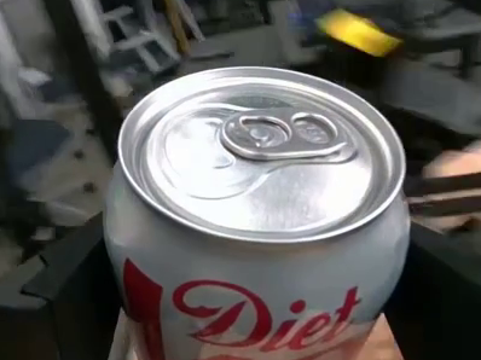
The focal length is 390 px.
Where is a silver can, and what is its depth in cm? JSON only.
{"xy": [256, 215], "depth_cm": 7.1}
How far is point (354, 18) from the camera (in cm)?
25.7
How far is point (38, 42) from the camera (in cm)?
293.5
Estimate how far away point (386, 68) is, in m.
0.260
